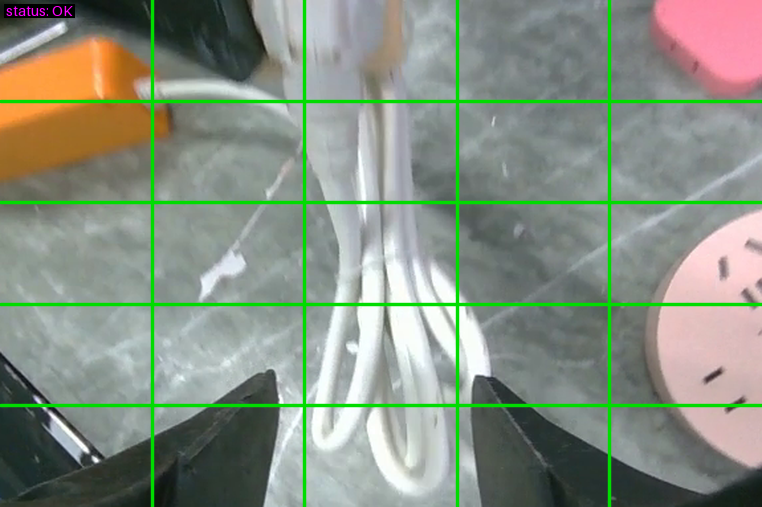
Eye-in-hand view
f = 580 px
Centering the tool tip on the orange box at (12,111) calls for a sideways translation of 188 mm to the left.
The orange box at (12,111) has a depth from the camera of 285 mm.
